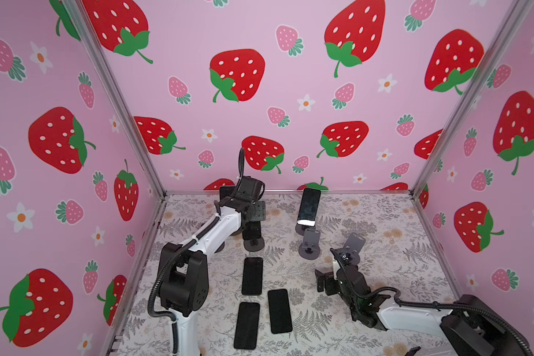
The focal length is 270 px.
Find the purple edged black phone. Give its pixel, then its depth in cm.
(248, 324), 86.3 cm
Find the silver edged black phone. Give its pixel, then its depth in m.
(280, 320), 0.875 m
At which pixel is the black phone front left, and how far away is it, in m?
(253, 270), 0.982 m
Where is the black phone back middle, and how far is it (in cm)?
(226, 191), 100.6 cm
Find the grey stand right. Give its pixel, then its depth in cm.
(355, 243), 95.1 cm
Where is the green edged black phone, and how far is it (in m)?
(308, 213), 1.037 m
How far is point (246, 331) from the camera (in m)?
0.85
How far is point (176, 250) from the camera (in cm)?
53.2
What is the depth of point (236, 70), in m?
0.87
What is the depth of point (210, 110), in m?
0.96
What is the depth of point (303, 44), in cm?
81.8
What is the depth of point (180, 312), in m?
0.55
